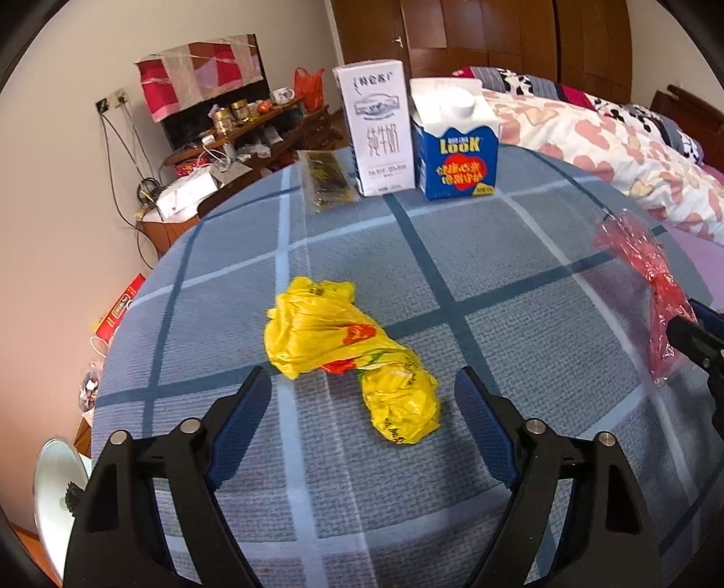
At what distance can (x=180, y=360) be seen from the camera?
0.17 meters

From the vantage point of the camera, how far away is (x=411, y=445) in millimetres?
118

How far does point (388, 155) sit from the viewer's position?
0.764 ft

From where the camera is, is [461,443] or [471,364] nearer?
[461,443]

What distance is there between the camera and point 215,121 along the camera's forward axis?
37.15 inches

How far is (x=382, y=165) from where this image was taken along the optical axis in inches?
9.42

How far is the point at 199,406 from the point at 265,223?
7.15 inches

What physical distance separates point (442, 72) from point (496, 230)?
10.423 ft

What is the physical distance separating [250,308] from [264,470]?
0.11 m

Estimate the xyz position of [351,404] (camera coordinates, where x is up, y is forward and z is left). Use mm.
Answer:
(-54, 136, 6)

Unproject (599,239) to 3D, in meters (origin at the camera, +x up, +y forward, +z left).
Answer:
(0.052, 0.175, -0.208)

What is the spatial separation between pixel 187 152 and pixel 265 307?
51.89 inches

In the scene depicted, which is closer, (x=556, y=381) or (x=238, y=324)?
(x=556, y=381)

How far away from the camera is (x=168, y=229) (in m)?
0.96

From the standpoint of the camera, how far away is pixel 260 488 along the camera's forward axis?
0.11 m

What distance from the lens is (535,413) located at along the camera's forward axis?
113 mm

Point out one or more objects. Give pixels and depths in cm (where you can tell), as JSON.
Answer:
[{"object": "red bag", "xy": [652, 281]}, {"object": "crumpled yellow plastic bag", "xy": [348, 353], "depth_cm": 12.4}, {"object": "white milk carton", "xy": [378, 126], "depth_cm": 21.1}, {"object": "flat dark snack packet", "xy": [326, 180], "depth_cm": 27.1}, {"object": "round white bin", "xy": [59, 488]}, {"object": "blue LOOK carton", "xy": [457, 149], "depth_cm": 20.9}]

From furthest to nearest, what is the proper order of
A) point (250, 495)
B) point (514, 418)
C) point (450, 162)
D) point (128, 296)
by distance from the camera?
point (128, 296), point (450, 162), point (250, 495), point (514, 418)
